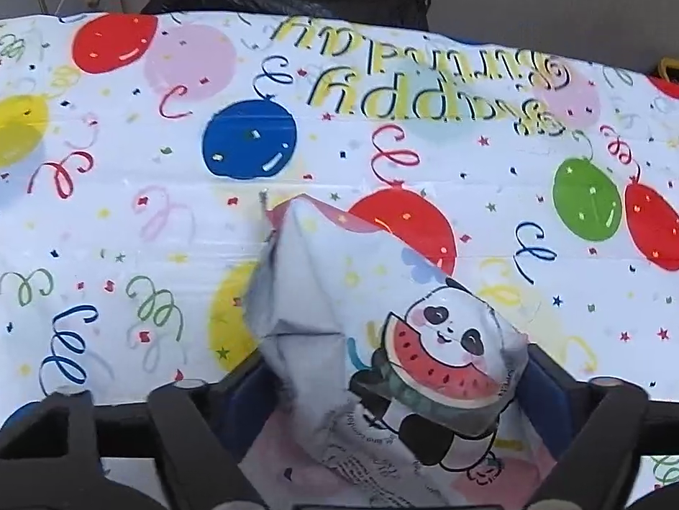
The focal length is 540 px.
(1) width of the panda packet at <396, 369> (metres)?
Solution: 0.078m
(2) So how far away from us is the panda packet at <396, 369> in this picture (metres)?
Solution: 0.130m
